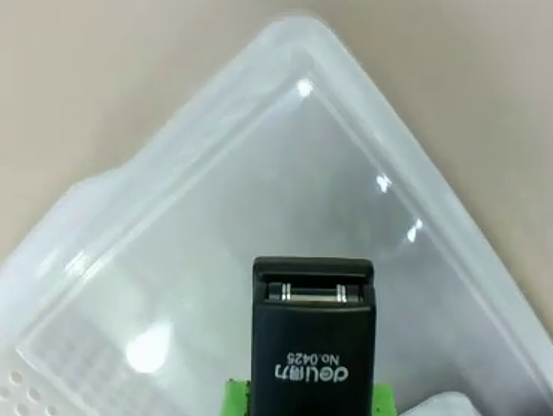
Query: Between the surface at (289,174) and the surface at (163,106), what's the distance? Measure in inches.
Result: 2.1 inches
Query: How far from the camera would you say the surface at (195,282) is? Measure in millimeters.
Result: 222 millimeters
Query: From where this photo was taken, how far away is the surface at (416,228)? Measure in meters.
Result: 0.198 meters
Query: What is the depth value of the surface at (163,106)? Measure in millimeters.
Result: 200 millimeters
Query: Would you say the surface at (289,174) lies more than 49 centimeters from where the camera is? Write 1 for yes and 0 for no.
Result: 0
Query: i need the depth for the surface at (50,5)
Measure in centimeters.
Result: 19.4 centimeters
